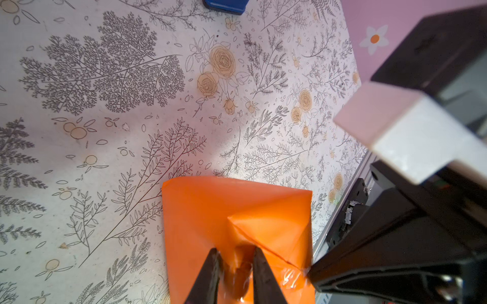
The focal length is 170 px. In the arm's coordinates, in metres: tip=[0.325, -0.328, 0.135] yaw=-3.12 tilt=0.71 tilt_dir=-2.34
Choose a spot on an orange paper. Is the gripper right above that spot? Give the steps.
Orange paper: pixel (230, 214)
Spot straight below the gripper: (234, 258)
Gap right in the image ≈ -0.003 m
Gap up in the image ≈ 0.023 m
Image right, in the arm's axes = (cos(yaw), sin(yaw)) = (cos(-3.12), sin(-3.12)) = (-1.000, -0.022)
Image up, in the arm's axes = (-sin(yaw), cos(yaw)) = (0.022, -1.000)
Move = gap right × image right + gap up × image up = -0.003 × (-1.000, -0.022) + 0.023 × (0.022, -1.000) = (0.004, -0.023) m
Target = tip + move = (0.325, -0.328) + (0.004, -0.023) = (0.329, -0.351) m
Length of the move = √(0.004² + (-0.023)²) = 0.023 m
Lined up (within 0.02 m)? 0.023 ≥ 0.02, so no
